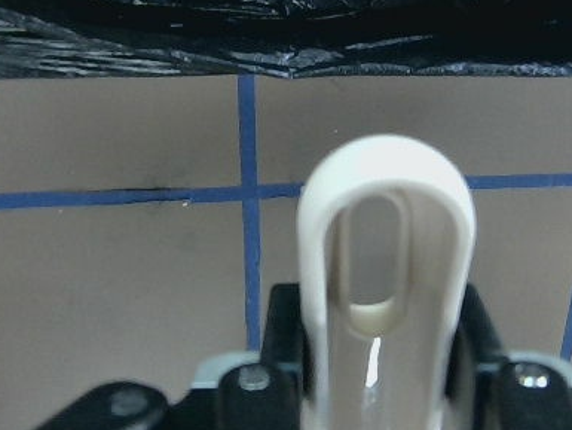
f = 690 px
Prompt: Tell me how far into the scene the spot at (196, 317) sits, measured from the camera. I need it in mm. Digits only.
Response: 458

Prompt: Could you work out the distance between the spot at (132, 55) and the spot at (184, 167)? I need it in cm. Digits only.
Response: 11

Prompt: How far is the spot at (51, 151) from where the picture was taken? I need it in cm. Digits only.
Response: 41

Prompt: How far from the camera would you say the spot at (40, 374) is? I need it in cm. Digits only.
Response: 46

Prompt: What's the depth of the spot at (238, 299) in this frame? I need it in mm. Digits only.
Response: 456

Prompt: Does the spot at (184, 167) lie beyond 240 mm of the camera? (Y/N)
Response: Y.

